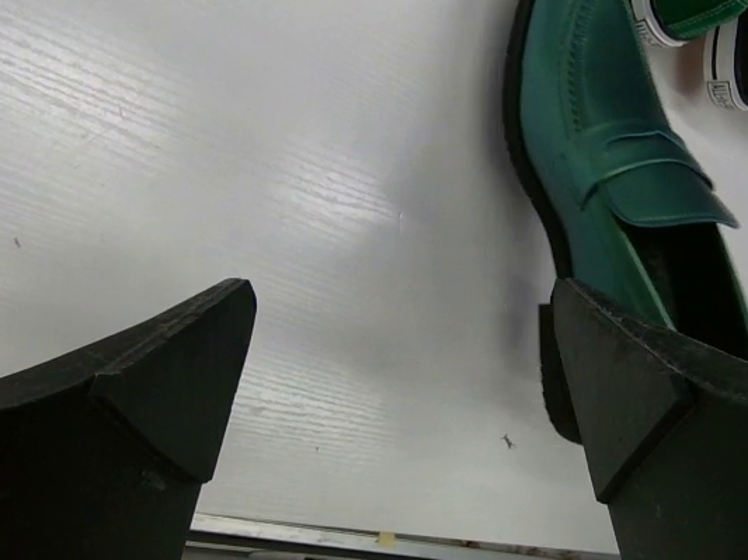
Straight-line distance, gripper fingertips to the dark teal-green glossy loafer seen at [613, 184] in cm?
15.2

